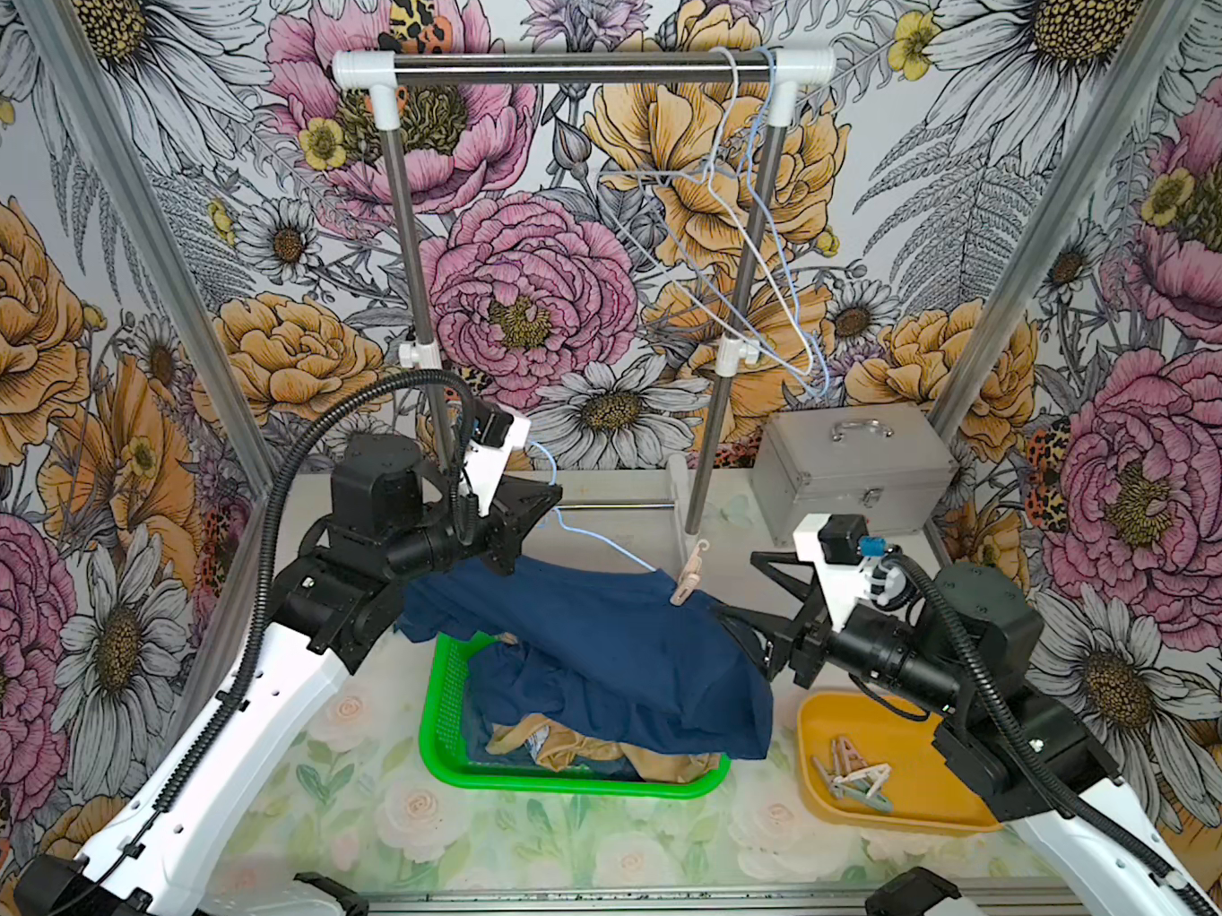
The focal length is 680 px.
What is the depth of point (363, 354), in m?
1.080
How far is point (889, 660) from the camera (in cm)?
53.4
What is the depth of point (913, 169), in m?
0.879
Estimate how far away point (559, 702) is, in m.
0.796
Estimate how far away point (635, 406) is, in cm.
116.0
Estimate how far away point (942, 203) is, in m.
0.912
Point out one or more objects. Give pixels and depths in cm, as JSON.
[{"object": "pink clothespin on blue shirt", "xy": [848, 756], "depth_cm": 88.7}, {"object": "tan t-shirt", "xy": [553, 749], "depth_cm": 80.4}]
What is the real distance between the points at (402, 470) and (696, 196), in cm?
64.2
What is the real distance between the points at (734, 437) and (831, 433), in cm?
18.7
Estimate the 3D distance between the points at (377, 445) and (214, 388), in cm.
71.5
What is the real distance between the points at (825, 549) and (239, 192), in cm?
86.0
